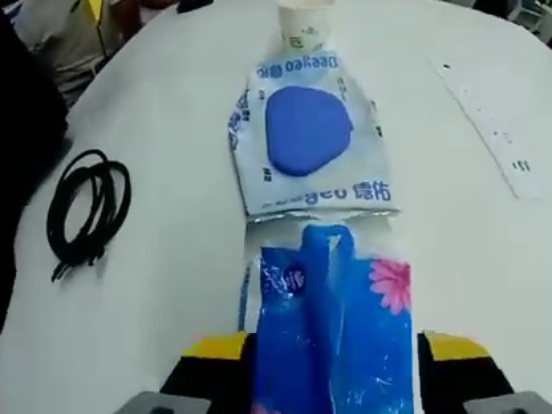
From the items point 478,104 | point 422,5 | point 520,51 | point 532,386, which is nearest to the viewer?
point 532,386

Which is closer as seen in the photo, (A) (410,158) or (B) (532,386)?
(B) (532,386)

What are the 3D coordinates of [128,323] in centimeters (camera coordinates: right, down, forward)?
(-11.4, 8.3, 17.6)

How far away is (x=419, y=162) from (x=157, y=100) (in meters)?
0.32

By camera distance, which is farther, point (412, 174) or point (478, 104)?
point (478, 104)

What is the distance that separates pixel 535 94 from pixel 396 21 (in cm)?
30.4

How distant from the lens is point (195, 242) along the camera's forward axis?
0.21m

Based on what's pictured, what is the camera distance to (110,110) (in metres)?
0.34

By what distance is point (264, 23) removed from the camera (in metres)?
0.45

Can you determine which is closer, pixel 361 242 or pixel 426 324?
pixel 426 324

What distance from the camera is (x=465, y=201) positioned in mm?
199

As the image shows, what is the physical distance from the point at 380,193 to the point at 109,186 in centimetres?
25.2

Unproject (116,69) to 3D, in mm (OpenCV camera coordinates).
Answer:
(-317, -253, 426)

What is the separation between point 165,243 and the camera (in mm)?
209

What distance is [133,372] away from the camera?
0.16m

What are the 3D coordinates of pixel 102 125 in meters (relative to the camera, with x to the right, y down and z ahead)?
(-0.242, -0.108, 0.321)

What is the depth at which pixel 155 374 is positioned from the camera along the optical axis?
154 millimetres

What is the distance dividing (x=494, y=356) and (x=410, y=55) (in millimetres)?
406

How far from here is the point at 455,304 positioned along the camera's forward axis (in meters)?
0.15

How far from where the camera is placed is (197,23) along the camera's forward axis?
0.50m

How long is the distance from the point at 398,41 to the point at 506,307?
0.42 metres

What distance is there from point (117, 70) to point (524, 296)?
0.65 m

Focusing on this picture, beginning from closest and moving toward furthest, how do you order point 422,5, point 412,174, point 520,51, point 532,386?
point 532,386, point 412,174, point 520,51, point 422,5
